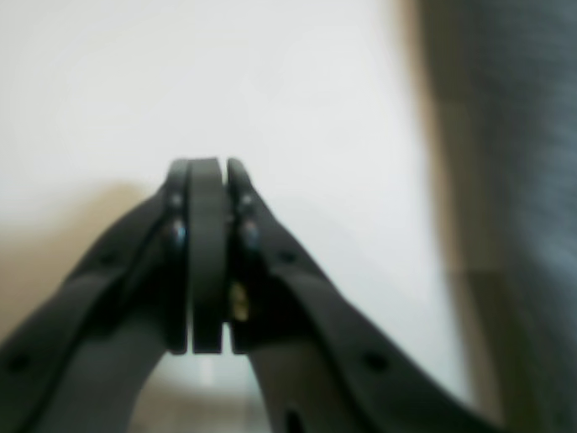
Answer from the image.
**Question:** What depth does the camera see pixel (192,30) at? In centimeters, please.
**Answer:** 14.4

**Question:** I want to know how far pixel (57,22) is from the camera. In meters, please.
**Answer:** 0.143

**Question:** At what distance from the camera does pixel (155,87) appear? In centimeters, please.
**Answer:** 14.5

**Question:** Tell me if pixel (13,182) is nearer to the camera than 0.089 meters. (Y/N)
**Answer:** N

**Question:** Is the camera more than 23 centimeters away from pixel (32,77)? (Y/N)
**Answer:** N

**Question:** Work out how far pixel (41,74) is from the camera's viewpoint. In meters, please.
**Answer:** 0.143

